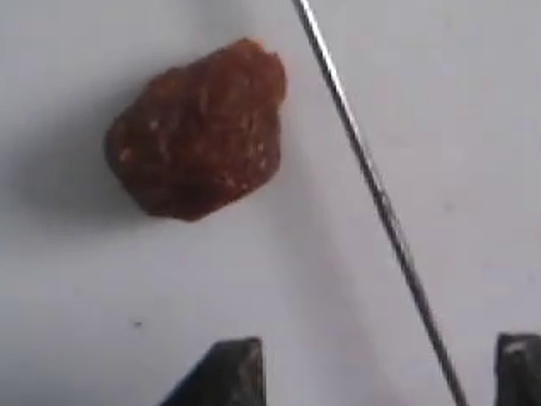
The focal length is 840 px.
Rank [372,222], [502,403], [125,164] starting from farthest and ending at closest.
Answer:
[372,222] > [125,164] > [502,403]

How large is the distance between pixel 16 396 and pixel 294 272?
0.056 m

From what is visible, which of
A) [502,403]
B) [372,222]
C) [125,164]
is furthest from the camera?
[372,222]

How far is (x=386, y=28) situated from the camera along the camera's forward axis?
0.145 m

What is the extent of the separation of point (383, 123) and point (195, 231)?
1.55 inches

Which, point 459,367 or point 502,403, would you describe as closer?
point 502,403

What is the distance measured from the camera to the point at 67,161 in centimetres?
15.2

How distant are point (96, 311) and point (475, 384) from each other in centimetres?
7.4

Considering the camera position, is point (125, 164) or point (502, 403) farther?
point (125, 164)

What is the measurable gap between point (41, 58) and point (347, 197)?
57mm

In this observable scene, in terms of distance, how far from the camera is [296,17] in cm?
14.4

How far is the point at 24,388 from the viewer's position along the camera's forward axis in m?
0.164

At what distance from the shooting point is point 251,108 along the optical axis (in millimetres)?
133

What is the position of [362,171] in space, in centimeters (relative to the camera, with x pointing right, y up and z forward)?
(1.7, 0.6, 15.2)

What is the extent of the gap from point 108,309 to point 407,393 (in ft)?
0.195

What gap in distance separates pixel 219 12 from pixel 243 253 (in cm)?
4.4

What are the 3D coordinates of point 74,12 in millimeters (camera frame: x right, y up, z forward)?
(-32, 32, 144)

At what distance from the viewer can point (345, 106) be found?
0.148m

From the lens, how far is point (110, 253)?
0.514 feet

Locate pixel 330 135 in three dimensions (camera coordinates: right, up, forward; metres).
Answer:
(0.011, 0.012, 0.151)

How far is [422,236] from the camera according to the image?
0.512ft

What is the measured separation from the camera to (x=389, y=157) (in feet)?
0.498
